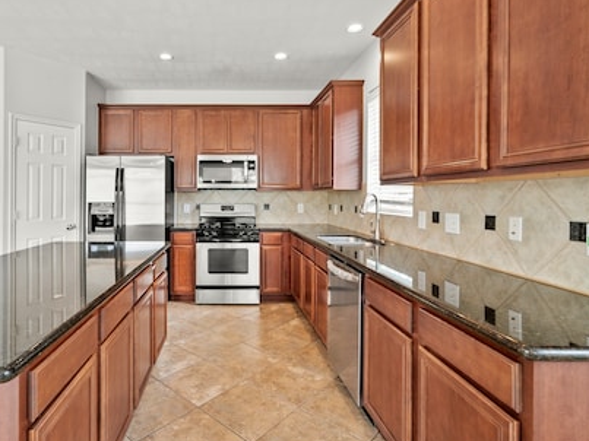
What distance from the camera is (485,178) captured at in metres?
1.68

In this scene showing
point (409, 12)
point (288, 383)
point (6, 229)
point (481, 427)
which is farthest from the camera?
point (6, 229)

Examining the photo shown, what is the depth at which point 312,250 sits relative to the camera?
3472 millimetres

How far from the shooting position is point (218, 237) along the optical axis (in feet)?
14.2

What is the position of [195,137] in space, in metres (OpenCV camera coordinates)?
(-1.25, -1.03, 4.54)

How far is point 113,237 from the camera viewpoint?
3.91 meters

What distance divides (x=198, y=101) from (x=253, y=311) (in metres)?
2.75

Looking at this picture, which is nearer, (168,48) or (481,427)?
(481,427)

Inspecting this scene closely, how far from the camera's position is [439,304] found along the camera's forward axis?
1.41 meters

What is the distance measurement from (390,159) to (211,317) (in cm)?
244

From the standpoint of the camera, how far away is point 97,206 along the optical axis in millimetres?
3868

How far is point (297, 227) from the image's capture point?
186 inches

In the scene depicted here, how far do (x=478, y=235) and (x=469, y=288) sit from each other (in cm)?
61

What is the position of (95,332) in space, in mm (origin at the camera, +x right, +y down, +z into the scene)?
(-725, 407, 1289)

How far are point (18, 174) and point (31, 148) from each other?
307 mm

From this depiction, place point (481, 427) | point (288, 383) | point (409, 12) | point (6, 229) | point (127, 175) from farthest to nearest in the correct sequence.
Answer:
point (127, 175) > point (6, 229) > point (288, 383) > point (409, 12) > point (481, 427)

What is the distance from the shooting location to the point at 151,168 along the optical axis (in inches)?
157

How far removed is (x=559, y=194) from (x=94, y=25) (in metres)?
3.35

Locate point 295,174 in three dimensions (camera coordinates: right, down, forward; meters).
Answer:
(-0.02, -0.58, 4.78)

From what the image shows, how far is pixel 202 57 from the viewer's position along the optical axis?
3715mm

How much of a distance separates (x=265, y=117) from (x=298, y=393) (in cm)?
328

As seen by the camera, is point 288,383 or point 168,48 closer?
point 288,383

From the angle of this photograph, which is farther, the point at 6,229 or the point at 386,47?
the point at 6,229
